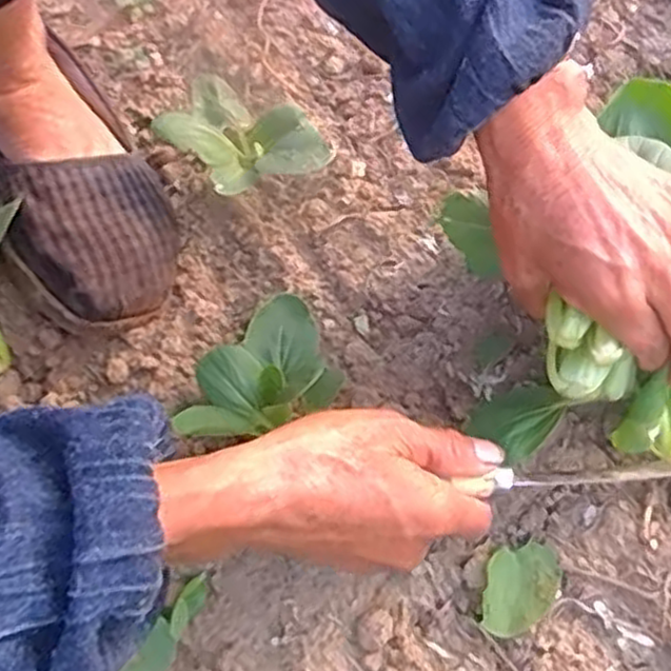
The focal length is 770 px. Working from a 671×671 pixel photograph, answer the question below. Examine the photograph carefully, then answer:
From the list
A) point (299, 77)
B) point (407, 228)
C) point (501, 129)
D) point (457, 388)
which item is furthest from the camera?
point (299, 77)

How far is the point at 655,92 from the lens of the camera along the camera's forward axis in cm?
38.3

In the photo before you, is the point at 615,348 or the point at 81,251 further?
the point at 81,251

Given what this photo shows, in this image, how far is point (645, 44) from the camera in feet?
1.903

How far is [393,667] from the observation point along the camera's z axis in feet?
1.249

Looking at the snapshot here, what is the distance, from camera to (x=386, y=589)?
39.6cm

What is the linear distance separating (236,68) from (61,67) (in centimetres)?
11.5

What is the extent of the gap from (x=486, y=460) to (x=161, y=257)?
23.9 centimetres

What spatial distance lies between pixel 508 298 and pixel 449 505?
0.515ft

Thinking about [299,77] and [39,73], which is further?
[299,77]

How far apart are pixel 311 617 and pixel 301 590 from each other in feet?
0.046

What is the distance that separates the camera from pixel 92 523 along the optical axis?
262 millimetres

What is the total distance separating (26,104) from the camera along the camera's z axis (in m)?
0.470

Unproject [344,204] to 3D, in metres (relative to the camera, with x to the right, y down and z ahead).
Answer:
(0.008, -0.084, 0.491)

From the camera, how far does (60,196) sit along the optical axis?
18.53 inches

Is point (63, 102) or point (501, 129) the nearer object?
point (501, 129)

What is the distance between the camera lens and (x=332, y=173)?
1.655 ft

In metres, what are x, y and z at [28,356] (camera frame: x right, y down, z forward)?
(-0.180, 0.011, 0.492)

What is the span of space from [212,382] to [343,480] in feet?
0.443

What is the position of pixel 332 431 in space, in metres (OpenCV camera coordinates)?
(0.000, 0.039, 0.323)

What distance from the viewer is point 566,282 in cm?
33.2

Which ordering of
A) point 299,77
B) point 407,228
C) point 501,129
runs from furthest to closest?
1. point 299,77
2. point 407,228
3. point 501,129

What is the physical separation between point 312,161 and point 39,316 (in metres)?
0.186
